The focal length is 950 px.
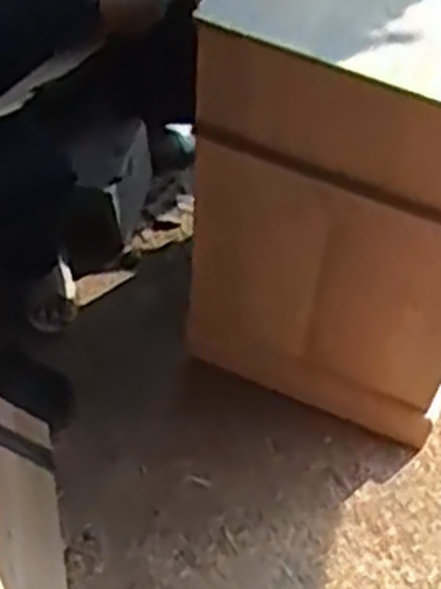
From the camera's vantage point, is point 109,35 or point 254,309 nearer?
point 109,35

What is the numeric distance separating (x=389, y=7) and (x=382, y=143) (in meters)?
0.162

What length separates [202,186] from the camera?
1333 mm

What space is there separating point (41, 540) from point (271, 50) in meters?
0.820

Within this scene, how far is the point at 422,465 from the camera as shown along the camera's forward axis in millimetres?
1547

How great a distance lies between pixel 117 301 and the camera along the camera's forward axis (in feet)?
5.751

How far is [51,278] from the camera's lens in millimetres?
1702

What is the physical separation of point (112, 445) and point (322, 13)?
866 millimetres

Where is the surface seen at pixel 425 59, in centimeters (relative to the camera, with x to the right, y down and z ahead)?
(21.6, -24.7, 99.2)

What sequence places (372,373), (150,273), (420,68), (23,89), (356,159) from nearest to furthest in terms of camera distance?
(420,68) → (356,159) → (23,89) → (372,373) → (150,273)

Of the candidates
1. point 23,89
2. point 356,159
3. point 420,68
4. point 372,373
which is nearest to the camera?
point 420,68

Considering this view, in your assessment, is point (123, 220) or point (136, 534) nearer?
point (136, 534)

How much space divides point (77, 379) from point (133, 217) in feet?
1.059

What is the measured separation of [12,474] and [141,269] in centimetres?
51.2

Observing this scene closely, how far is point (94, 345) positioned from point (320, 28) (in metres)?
0.893

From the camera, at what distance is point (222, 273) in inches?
59.27

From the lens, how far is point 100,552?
58.96 inches

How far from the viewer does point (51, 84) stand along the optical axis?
1.358 meters

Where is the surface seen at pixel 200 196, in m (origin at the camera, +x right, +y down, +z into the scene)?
(-0.028, -0.142, 1.367)

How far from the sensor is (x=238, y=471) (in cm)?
156.3

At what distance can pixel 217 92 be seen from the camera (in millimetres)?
1148

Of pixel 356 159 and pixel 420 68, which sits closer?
pixel 420 68

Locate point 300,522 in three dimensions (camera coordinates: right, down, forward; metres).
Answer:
(0.128, 0.364, 1.503)
